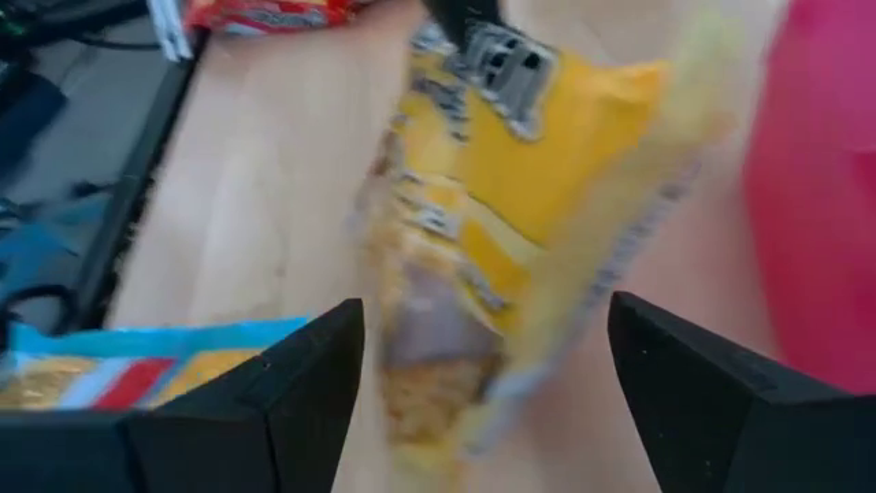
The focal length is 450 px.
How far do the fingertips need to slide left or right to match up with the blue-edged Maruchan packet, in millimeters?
120 millimeters to the left
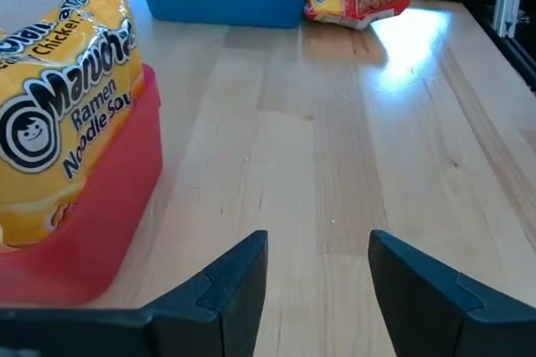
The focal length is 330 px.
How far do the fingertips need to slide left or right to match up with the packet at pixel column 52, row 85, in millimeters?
92 millimeters to the left
